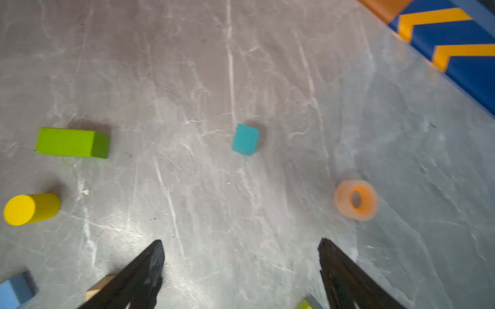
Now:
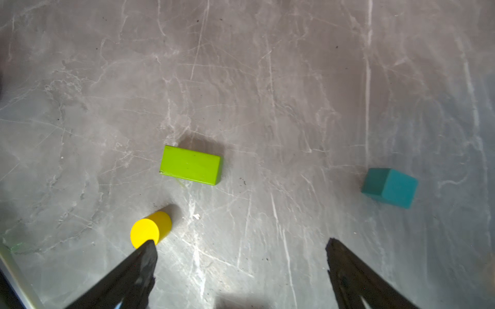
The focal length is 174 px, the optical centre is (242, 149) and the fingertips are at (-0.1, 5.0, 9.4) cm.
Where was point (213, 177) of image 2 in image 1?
[88, 149]
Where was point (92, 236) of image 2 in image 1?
out of view
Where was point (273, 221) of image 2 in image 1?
[159, 184]
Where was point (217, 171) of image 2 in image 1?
[92, 143]
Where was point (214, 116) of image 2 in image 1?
[100, 103]
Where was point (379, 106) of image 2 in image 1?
[240, 82]
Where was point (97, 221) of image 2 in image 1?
out of view
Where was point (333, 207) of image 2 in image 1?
[209, 165]
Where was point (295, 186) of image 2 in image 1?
[176, 152]
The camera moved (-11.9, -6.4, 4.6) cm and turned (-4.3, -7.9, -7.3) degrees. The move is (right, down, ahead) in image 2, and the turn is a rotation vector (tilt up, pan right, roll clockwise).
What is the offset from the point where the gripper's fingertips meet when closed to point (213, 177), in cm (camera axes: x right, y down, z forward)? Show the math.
In image 1: (88, 149)
Lens distortion: small
With the camera's turn undone = (88, 149) rotated by (4.3, 7.9, 7.3) degrees = (127, 120)
Parallax in x = 127 - 213 = -86 px
Pixels from centre = 127 - 242 = -115 px
Depth = (focal length * move right - pixels from centre * move ahead) / parallax = (174 * (-11.9) - (-115) * 4.6) / (-86) = (-2070.6 - (-529)) / (-86) = -1541.6 / (-86) = 17.9 cm
Right of the camera: about -3.0 cm
Down from the camera: about 2.7 cm
Offset = (right, down, depth) - fingertips = (-3.0, 2.7, 17.9) - (-0.1, 5.0, 9.4) = (-2.9, -2.3, 8.5) cm
If I closed now, would that point be between the fingertips? no
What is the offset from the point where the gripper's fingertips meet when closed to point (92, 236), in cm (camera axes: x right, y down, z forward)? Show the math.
In image 1: out of view, so can't triangulate
Depth: about 20.7 cm
Right of the camera: about -17.8 cm
Down from the camera: about 9.7 cm
Offset = (right, down, depth) - fingertips = (-17.8, 9.7, 20.7) - (-0.1, 5.0, 9.4) = (-17.7, 4.7, 11.3) cm
If I closed now, would that point be between the fingertips? no
